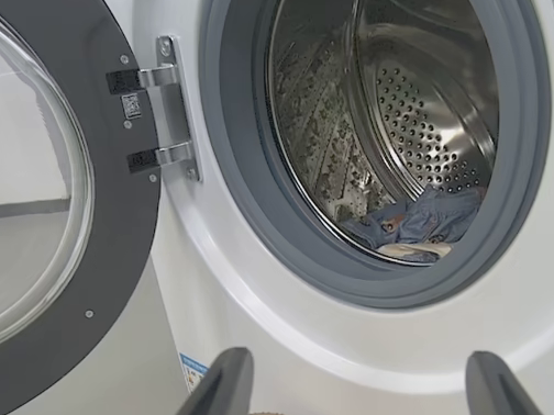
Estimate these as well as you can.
depth of point 522,19
In millimetres, please. Leave out the unit.
317
How far does the camera sit from point 122,384? In millimetres, please. Leave out the unit.
875
What is the Euclidean distance between point 122,384 and point 522,19? In millimetres, please. Leave out the unit.
793
Can you see whether point 389,280 or point 246,161 is farther from the camera?
point 246,161
Compute the depth of point 203,199 in camera coordinates. In millimetres, please. Leave out the unit.
586
Estimate depth: point 314,378. In millimetres, please. Leave out the unit.
538
how about point 313,272, is it farther than 230mm from the camera
Answer yes or no.
Yes
